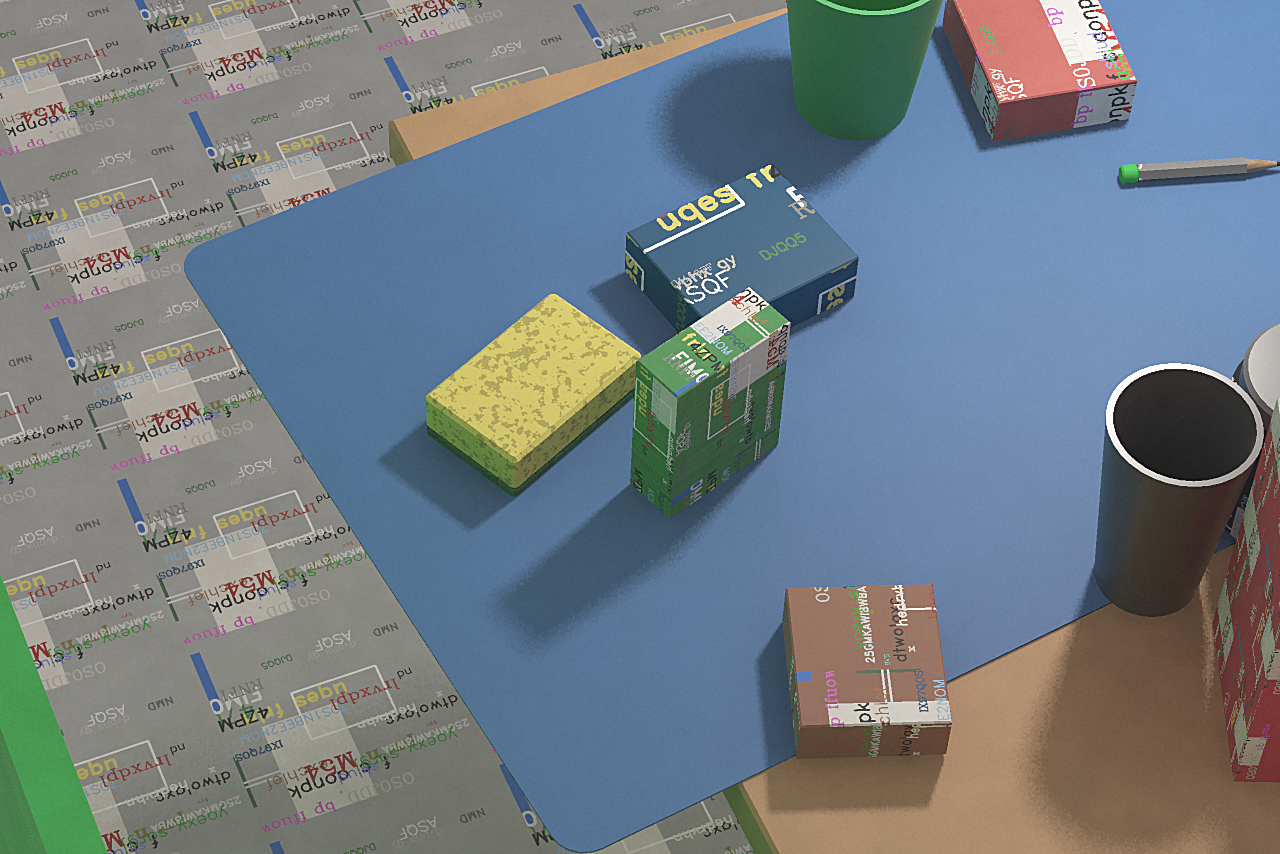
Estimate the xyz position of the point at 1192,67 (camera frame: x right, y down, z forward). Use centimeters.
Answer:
(29.6, -19.2, 178.0)

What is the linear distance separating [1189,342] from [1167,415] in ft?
0.48

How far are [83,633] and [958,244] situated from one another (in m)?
0.90

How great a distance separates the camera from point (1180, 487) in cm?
145.9

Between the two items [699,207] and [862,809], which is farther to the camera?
[699,207]

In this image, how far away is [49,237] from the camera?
2594 mm

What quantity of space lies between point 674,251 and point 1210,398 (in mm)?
288

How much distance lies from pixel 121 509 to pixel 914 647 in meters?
1.05

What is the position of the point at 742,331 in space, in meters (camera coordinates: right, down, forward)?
(0.047, -0.044, 1.533)

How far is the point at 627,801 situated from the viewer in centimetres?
148.1

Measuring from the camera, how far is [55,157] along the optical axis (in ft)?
8.68

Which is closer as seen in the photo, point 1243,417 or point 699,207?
point 1243,417

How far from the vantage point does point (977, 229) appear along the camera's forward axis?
170.2 centimetres

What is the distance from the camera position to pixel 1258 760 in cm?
148.5

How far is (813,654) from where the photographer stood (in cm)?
150.1

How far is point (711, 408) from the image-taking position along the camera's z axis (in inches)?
60.53

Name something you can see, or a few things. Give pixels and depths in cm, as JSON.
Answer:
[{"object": "sponge", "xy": [532, 394], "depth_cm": 158.7}, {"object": "box", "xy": [708, 402], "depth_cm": 153.2}]
